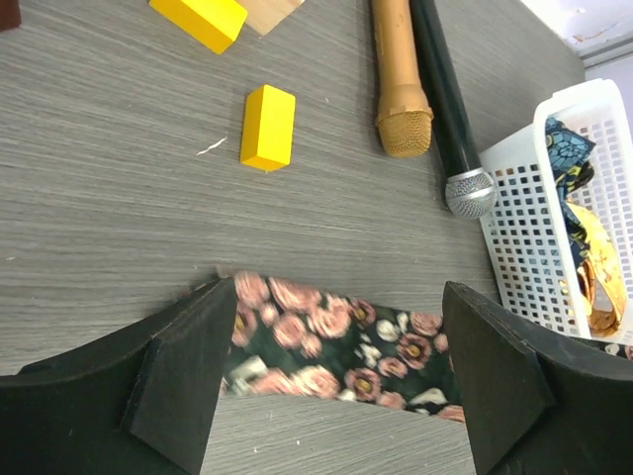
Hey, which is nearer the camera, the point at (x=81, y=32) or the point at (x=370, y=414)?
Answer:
the point at (x=81, y=32)
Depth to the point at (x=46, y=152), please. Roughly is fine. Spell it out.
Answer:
two hundred thirty millimetres
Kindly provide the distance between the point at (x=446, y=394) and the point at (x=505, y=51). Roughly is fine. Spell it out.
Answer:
four hundred sixty-nine millimetres
